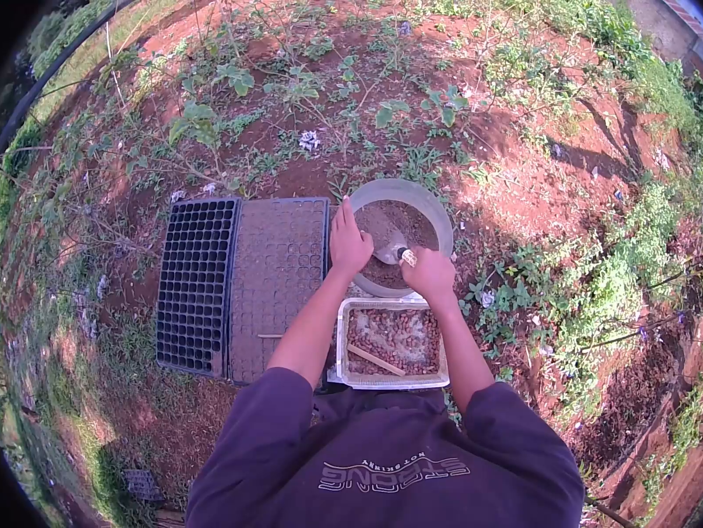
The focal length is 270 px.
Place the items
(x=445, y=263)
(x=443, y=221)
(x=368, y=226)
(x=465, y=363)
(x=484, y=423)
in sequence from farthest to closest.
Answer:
(x=368, y=226) → (x=443, y=221) → (x=445, y=263) → (x=465, y=363) → (x=484, y=423)

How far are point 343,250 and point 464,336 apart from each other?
0.891ft

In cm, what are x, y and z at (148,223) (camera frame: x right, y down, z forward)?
(-170.1, -33.7, 175.9)

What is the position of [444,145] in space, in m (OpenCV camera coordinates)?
(0.606, -0.792, 1.602)

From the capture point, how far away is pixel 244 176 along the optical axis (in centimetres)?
169.8

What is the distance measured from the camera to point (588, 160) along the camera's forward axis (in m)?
1.705

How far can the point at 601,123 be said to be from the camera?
1809mm

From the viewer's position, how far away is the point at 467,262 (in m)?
1.487

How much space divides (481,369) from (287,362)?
0.305 m

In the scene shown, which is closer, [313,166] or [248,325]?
[248,325]

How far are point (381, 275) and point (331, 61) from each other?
2356 mm

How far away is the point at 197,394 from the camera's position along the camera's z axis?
1405mm

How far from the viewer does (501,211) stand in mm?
1550

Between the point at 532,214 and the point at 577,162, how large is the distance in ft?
3.180

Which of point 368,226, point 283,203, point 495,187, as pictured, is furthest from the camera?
point 495,187

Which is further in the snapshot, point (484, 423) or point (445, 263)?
point (445, 263)

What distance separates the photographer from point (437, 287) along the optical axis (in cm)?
44.0

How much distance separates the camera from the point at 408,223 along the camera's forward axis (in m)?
0.668

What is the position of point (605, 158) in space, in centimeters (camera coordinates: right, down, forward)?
(264.2, -114.4, 171.1)

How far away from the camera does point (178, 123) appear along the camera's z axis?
0.459 m

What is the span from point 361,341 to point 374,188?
38.8cm

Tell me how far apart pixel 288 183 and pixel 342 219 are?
3.870 ft

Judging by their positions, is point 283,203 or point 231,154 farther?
point 231,154
